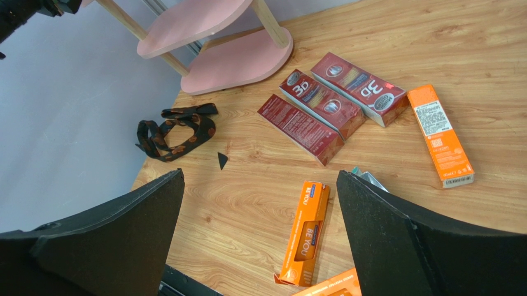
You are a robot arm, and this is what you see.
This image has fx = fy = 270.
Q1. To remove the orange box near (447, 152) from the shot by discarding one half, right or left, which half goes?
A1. Right

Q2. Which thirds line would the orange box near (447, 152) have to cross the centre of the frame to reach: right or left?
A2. Left

